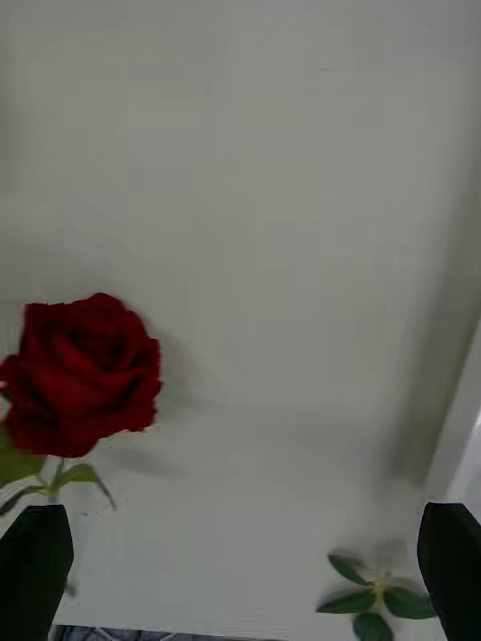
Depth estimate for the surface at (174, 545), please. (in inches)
13.1in
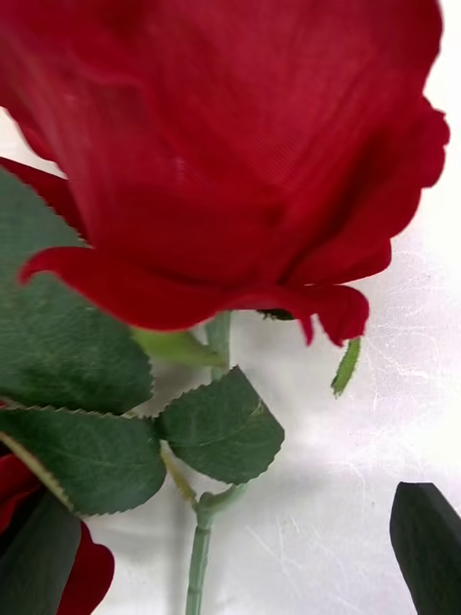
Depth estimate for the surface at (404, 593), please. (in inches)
5.9in
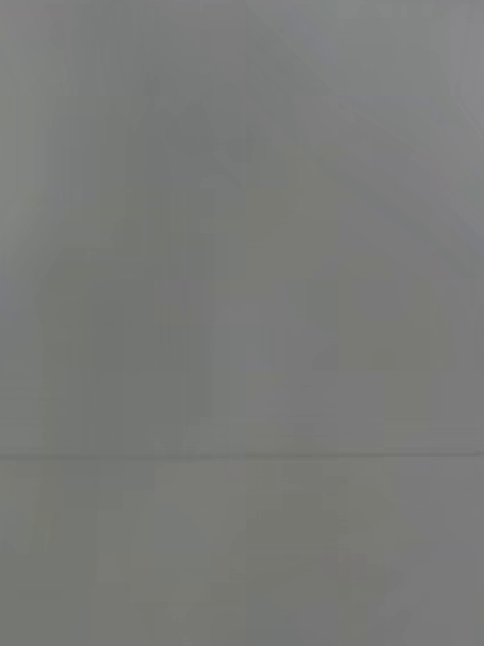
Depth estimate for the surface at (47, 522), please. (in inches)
11.6in
